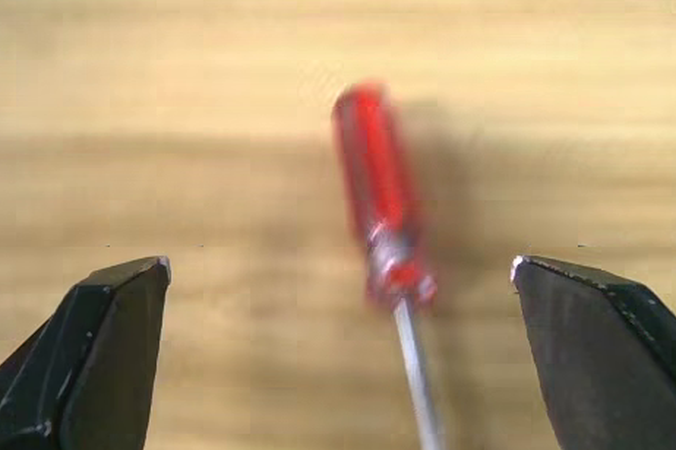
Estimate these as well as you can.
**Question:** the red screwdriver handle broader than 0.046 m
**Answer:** No.

